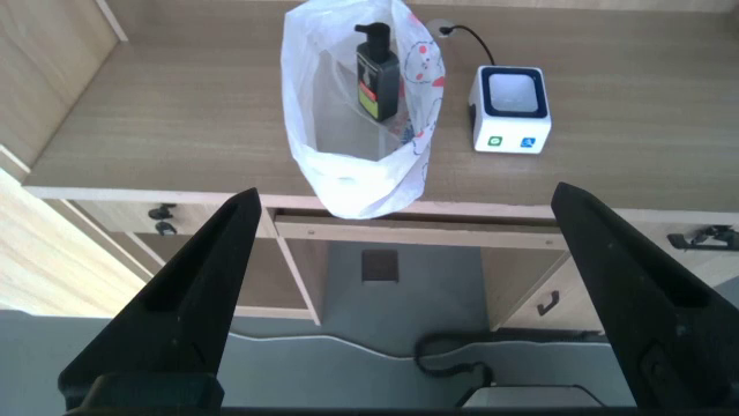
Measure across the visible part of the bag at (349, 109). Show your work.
True span ≈ 19.2 cm
Edge pixels: (284, 109), (439, 109)
Apparent span = 439 − 284 = 155 px
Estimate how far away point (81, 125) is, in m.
0.58
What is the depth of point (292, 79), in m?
0.48
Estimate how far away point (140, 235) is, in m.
0.72
